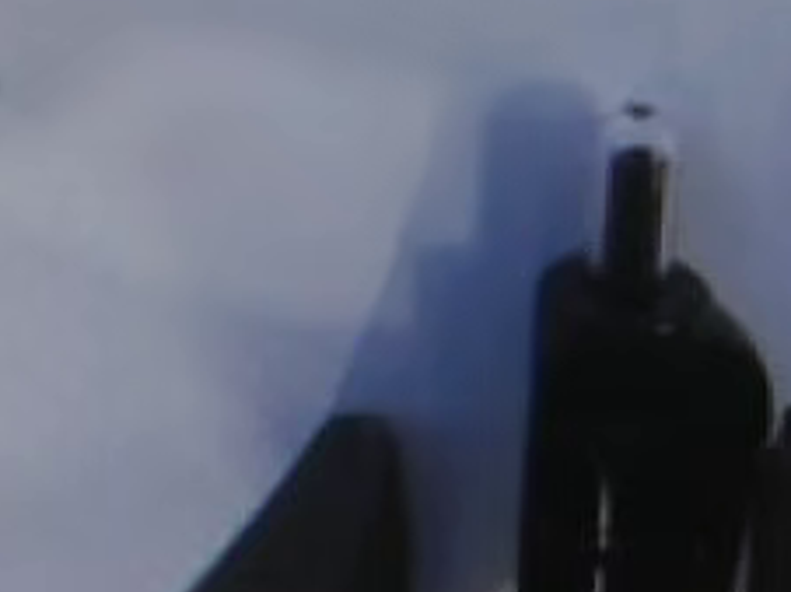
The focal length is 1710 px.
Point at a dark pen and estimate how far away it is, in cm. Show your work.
Location: (652, 394)
Endpoints: (522, 553), (732, 567)
Apparent size = √((732 - 522)² + (567 - 553)²) = 210 px
True size ≈ 1.4 cm
Depth = focal length × true size / apparent size = 1710 × 1.4 / 210 = 11.4 cm
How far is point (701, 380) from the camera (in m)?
0.109
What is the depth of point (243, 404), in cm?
11.7
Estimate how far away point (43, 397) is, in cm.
11.5
